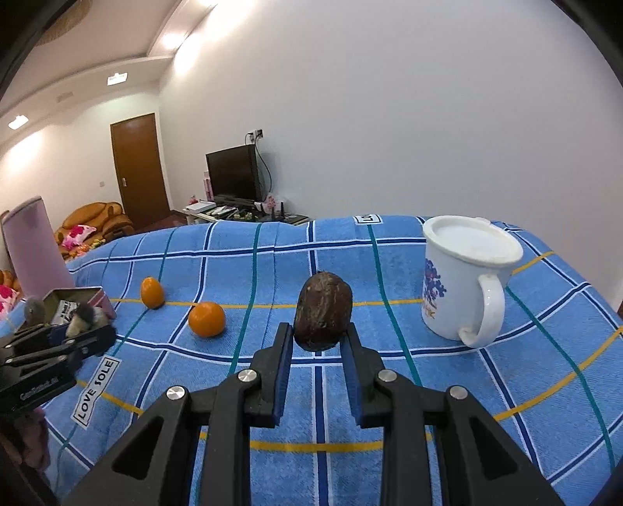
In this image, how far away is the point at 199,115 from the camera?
2.075 metres

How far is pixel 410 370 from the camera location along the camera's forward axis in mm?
172

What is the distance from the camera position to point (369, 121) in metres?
1.056

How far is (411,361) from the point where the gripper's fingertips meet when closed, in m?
0.107

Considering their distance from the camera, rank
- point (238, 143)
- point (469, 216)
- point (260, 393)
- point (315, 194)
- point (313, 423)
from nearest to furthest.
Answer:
point (260, 393) → point (313, 423) → point (469, 216) → point (315, 194) → point (238, 143)

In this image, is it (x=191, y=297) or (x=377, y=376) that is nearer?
(x=377, y=376)

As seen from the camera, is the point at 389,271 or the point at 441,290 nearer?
the point at 441,290

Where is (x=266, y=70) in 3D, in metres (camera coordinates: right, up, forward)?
(-0.351, 1.451, 1.281)

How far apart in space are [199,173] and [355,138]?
7.186 feet

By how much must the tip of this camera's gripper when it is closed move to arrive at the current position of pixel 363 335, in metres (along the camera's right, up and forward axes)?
(0.045, -0.028, 0.089)

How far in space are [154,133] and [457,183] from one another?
4.634 meters

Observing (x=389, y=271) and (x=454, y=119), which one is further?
(x=454, y=119)

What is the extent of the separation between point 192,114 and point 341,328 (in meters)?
3.190

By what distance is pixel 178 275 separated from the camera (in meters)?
0.310

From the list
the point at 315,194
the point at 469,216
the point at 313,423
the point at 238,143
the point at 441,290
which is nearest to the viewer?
the point at 313,423

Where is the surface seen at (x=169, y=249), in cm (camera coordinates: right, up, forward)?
(-22.9, 3.0, 32.9)

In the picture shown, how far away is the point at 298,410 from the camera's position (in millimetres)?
154

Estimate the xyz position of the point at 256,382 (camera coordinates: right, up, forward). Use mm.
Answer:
(-19, -38, 72)

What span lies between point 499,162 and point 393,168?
54.7cm

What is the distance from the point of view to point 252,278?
0.979 feet

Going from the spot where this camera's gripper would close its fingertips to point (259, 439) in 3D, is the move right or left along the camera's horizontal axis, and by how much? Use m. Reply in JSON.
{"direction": "left", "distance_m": 0.039}

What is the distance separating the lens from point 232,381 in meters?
0.071

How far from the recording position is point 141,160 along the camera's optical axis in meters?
3.110

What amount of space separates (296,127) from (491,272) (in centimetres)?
156.0

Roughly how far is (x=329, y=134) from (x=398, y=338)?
134.1cm

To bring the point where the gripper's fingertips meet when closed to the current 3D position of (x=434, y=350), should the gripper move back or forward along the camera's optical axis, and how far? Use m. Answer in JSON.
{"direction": "forward", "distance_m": 0.060}

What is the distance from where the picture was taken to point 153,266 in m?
0.319
